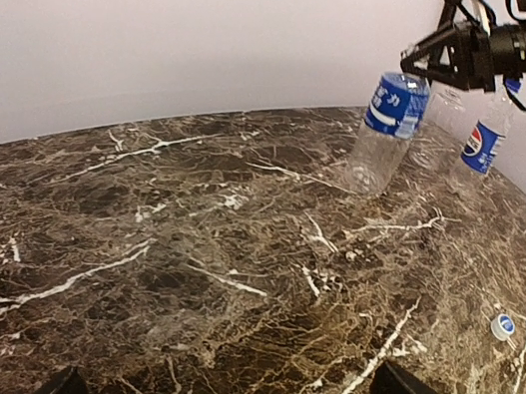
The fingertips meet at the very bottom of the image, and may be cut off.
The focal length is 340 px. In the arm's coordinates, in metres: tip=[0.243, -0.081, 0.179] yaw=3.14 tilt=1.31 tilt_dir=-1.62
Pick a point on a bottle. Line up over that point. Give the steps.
Bottle: pixel (401, 97)
Where the gripper would land: below the image
Error right in the image ≈ 0.208 m
Error up in the image ≈ 0.310 m
Image right, in the arm's axes = (cos(yaw), sin(yaw)) = (cos(3.14), sin(3.14)) = (-1.000, 0.002)
Image up, in the arm's axes = (-sin(yaw), cos(yaw)) = (-0.002, -1.000)
Move = error right × image right + error up × image up = 0.208 × (-1.000, 0.002) + 0.310 × (-0.002, -1.000) = (-0.209, -0.310) m
Goal = tip + move = (0.243, -0.081) + (-0.209, -0.310) = (0.034, -0.391) m
Distance to move = √((-0.209)² + (-0.310)²) = 0.374 m
Already lined up (within 0.02 m)? 0.374 ≥ 0.02, so no
